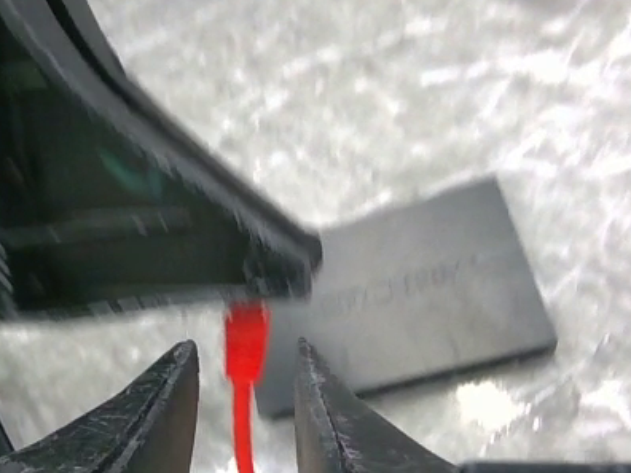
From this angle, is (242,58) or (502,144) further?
(242,58)

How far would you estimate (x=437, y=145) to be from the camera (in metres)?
0.407

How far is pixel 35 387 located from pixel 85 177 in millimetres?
304

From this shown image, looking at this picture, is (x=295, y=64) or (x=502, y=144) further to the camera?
(x=295, y=64)

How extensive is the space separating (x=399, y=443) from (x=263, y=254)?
87mm

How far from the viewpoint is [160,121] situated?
16.9cm

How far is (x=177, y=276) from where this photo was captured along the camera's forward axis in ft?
0.549

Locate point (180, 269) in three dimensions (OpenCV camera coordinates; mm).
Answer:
(-36, 9, 167)

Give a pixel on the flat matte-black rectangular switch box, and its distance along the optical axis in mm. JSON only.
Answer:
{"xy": [429, 293], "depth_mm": 341}

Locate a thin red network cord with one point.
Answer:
[247,453]

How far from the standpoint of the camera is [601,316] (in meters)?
0.339

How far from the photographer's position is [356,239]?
0.365 m

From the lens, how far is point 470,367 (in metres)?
0.324

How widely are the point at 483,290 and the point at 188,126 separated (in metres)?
0.250

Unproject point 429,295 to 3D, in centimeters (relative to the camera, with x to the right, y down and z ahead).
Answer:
(6.0, 3.2, 34.0)

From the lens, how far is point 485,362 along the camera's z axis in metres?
0.320

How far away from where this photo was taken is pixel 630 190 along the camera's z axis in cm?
36.4

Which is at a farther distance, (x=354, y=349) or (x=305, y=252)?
(x=354, y=349)

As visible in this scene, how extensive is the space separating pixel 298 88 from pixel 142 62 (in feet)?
0.466
